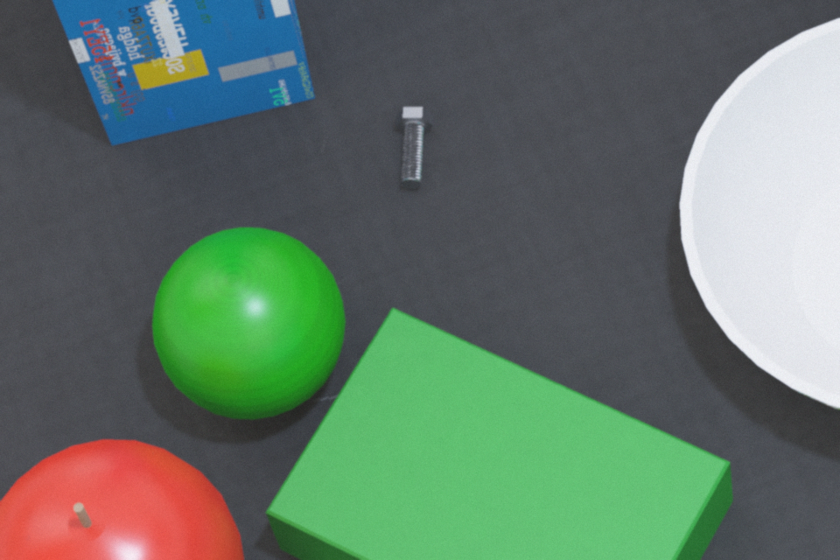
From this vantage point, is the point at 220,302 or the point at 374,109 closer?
the point at 220,302

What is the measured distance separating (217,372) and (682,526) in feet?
0.419

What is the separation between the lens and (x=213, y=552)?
0.786m

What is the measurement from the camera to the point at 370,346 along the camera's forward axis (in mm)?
832

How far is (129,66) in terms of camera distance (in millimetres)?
867

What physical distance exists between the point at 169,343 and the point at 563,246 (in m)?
0.118

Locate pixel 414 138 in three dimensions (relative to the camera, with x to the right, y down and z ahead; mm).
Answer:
(-2, -40, 882)

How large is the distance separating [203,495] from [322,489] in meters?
0.036

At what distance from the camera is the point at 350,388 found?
2.712 feet

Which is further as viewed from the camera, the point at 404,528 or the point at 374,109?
the point at 374,109

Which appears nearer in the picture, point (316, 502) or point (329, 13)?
point (316, 502)

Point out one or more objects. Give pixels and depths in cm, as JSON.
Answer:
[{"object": "box", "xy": [488, 466], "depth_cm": 81.1}]

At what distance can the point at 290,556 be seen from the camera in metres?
0.835

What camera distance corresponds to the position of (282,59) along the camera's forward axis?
87.8 centimetres

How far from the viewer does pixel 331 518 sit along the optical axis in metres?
0.810

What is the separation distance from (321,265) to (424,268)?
46 mm

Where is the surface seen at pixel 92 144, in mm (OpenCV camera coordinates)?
(-94, -39, 902)

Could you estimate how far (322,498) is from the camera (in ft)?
2.666
